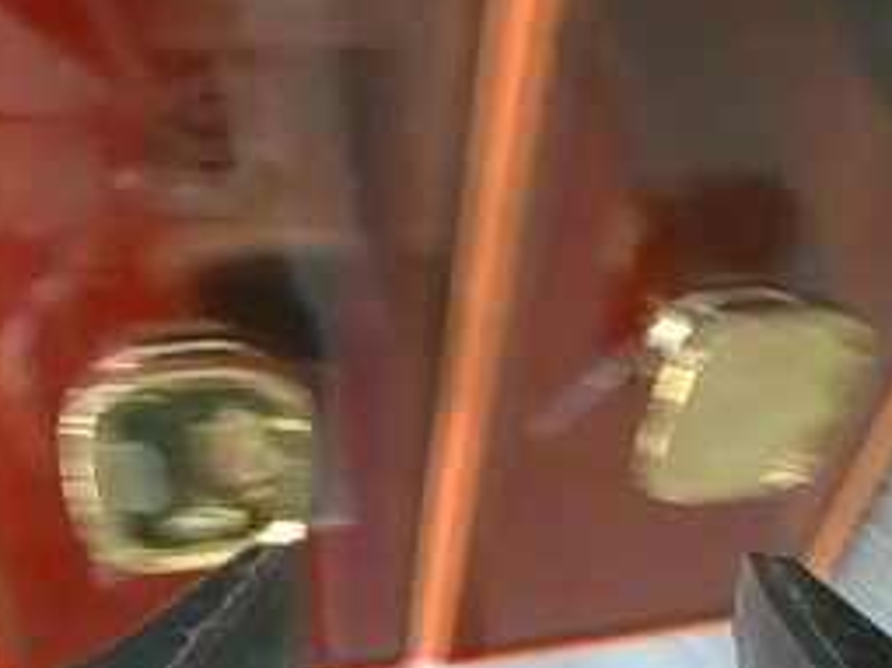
### Planning a pinch grasp on the gold knob located at (190, 431): how wide is it, in m? Just the number.
0.029

### Depth estimate for the gold knob located at (190, 431), please. (Unit: m) Just the number.
0.159

